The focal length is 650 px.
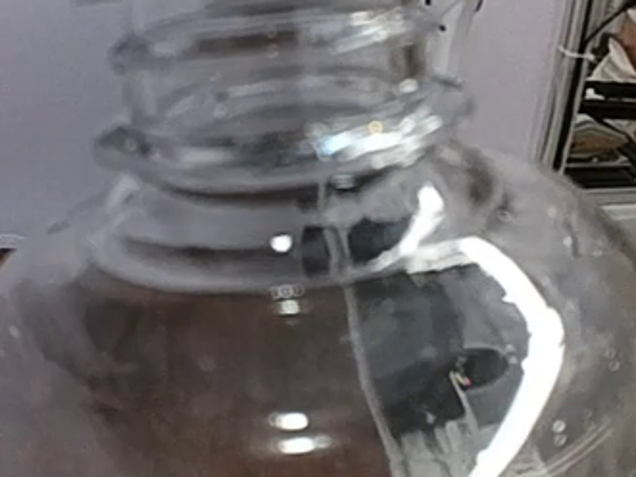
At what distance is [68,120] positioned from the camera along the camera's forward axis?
673 millimetres

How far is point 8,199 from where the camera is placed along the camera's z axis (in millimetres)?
714

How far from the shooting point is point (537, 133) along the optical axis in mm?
767

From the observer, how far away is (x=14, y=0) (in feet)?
1.941

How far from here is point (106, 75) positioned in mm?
653

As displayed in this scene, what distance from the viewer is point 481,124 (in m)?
0.749

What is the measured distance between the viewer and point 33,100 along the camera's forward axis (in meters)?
0.656

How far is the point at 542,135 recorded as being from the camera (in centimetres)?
77.0

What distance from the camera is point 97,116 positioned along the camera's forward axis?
0.676 m
